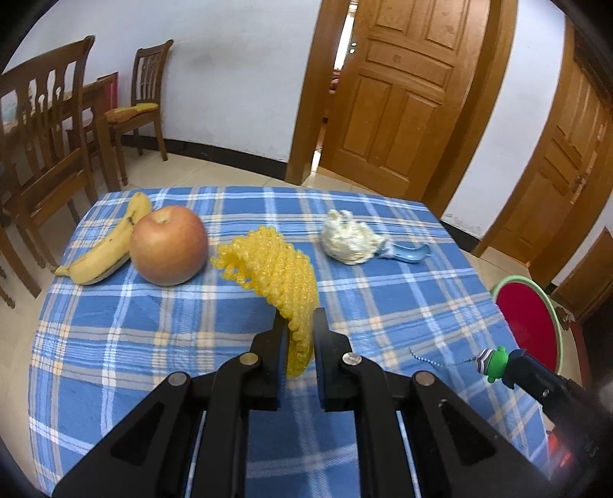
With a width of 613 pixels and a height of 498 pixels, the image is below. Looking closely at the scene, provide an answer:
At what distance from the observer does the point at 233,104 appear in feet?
3.83

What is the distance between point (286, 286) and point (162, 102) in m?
1.86

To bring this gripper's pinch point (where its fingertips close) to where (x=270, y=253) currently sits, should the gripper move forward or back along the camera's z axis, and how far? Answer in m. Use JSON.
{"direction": "back", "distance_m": 0.020}

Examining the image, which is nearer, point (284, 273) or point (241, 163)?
point (284, 273)

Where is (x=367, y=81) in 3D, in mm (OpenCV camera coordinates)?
(395, -1060, 1131)

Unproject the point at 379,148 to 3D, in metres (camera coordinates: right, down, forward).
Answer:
(0.494, -0.686, 1.372)

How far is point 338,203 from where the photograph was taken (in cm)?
33.3

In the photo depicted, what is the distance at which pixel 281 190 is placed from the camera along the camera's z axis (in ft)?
1.07

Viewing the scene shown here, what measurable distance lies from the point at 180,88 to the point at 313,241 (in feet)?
5.33

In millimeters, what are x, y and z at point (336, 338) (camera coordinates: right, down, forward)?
(14, 35, 93)

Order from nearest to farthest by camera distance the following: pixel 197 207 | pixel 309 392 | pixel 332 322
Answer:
pixel 309 392 < pixel 332 322 < pixel 197 207

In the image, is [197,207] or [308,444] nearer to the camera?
[308,444]

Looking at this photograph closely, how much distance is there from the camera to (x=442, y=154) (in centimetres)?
116.6

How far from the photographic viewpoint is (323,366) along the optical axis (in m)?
0.08

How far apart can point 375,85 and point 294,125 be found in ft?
1.93

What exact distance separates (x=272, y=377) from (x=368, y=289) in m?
0.18

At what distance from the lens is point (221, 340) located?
0.17 metres

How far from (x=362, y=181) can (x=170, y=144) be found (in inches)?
57.99

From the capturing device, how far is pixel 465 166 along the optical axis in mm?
980

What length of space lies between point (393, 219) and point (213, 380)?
0.33m

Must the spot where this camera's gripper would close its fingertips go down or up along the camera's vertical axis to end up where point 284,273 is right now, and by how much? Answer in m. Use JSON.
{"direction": "up", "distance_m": 0.026}

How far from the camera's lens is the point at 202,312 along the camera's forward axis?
0.18m

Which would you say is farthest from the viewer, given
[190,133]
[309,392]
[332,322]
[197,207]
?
[190,133]

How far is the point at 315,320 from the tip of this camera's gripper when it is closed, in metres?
0.03

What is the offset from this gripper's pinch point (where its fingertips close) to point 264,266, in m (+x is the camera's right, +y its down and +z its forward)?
(-0.016, -0.029, -0.032)

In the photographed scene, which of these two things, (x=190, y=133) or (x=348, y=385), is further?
(x=190, y=133)

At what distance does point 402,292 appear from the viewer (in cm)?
23.7
